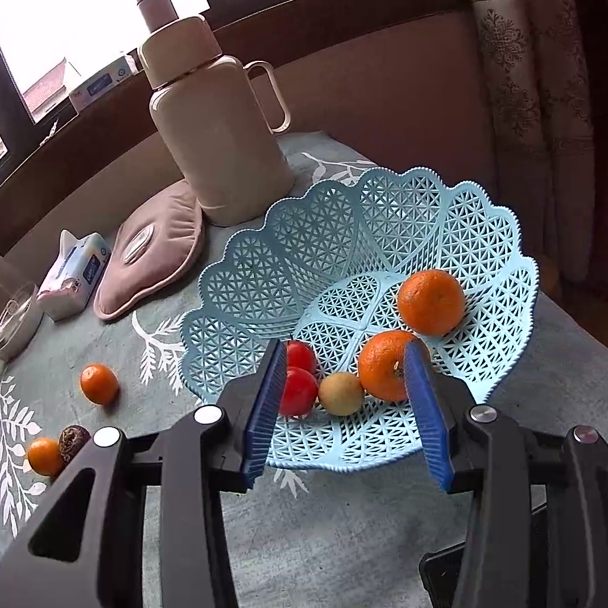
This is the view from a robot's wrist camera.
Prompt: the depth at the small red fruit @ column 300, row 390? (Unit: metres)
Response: 0.18

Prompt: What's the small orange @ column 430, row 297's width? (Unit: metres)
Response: 0.04

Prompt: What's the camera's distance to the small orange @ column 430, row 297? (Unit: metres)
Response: 0.19

